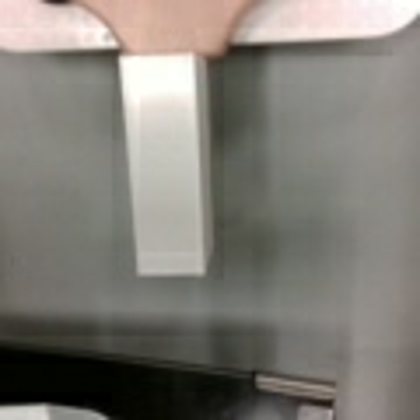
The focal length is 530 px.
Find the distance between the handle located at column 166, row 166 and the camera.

14.3 centimeters

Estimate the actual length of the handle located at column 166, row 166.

5.8 centimeters

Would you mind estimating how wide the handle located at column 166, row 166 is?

2.0 centimeters

